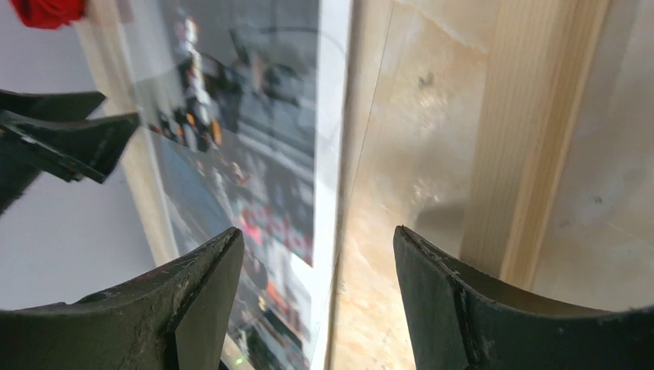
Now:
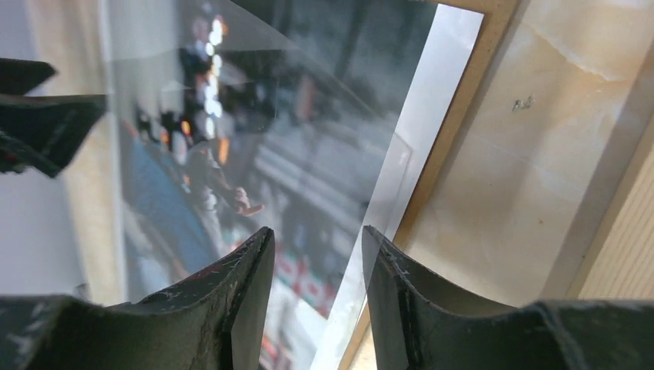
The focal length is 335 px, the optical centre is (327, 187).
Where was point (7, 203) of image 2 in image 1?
[87, 204]
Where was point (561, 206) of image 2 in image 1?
[464, 167]
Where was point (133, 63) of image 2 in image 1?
[152, 76]
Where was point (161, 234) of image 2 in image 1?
[195, 220]
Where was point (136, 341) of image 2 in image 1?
on the gripper
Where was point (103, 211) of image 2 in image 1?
[155, 204]
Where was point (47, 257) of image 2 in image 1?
[123, 247]
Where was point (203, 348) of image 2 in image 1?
on the gripper
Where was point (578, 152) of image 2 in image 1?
[468, 116]
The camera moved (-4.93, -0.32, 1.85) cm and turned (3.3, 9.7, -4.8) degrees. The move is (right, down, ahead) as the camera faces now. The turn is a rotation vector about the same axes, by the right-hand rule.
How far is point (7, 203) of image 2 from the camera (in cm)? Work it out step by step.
In image 1: (87, 204)
Lens distortion: small
Without the rotation = (87, 204) rotated by (-3.3, -9.7, 4.8) degrees = (-14, 202)
Disparity in x = -14 - 7 = -21 px
Pixels from centre = -14 - 327 = -341 px
Depth = (focal length × move right - pixels from centre × move ahead) / disparity = (335 × (-4.93) - (-341) × 1.85) / (-21) = (-1651.55 - (-630.85)) / (-21) = -1020.7 / (-21) = 48.6 cm
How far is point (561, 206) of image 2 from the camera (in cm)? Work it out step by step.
In image 1: (464, 167)
Lens distortion: small
Without the rotation = (464, 167) rotated by (-3.3, -9.7, 4.8) degrees = (402, 195)
Disparity in x = 402 - 561 = -159 px
Pixels from centre = 402 - 327 = 75 px
Depth = (focal length × move right - pixels from centre × move ahead) / disparity = (335 × (-4.93) - 75 × 1.85) / (-159) = (-1651.55 - 138.75) / (-159) = -1790.3 / (-159) = 11.3 cm
